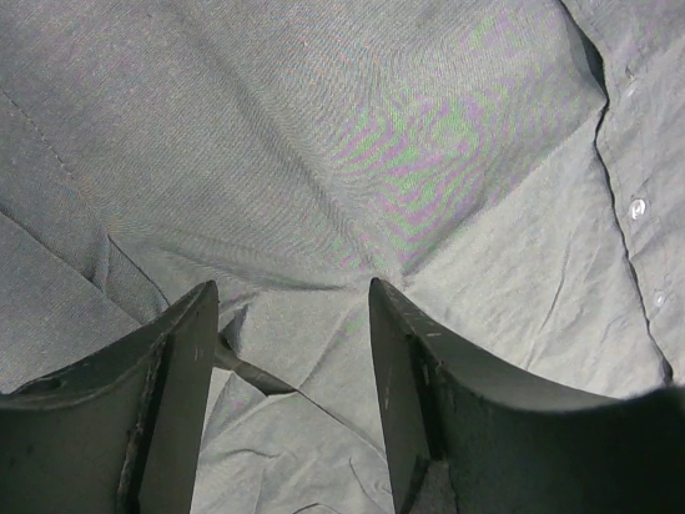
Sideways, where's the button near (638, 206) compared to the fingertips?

That's 7.8 inches to the right.

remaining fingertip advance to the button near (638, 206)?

Something like 4.2 inches.

